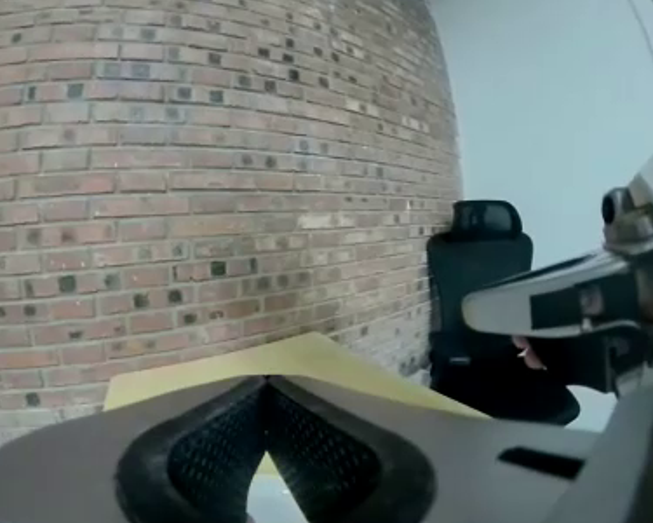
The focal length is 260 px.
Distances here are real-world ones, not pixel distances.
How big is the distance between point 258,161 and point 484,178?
1255 mm

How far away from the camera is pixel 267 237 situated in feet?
2.402

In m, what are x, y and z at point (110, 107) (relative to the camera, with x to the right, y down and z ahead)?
(-0.499, -0.376, 0.429)

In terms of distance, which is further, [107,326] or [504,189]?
[504,189]

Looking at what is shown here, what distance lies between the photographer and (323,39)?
0.787 metres

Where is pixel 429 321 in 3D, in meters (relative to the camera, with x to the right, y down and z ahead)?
(0.512, 0.296, 1.305)

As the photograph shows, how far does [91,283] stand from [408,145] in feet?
4.077

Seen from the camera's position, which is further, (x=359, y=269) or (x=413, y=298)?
(x=413, y=298)

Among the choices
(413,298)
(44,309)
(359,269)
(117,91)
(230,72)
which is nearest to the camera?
(44,309)

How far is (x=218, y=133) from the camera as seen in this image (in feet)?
1.999

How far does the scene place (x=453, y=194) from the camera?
1360 mm

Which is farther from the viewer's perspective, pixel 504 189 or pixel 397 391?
pixel 504 189

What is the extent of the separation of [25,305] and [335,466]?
73.9 centimetres

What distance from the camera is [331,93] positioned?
82.7 cm

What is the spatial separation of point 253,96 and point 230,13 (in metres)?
0.304

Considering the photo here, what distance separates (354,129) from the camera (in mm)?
899

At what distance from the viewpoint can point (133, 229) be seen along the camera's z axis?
1.664ft

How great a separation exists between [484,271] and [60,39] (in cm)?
171.2

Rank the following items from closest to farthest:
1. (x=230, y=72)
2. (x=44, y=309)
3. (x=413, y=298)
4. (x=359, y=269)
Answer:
(x=44, y=309) < (x=230, y=72) < (x=359, y=269) < (x=413, y=298)

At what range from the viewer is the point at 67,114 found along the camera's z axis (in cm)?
36.6

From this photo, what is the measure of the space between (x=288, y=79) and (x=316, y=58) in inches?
6.58

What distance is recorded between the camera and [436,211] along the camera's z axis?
1257mm

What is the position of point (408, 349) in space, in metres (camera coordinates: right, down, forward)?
(0.388, 0.407, 1.223)
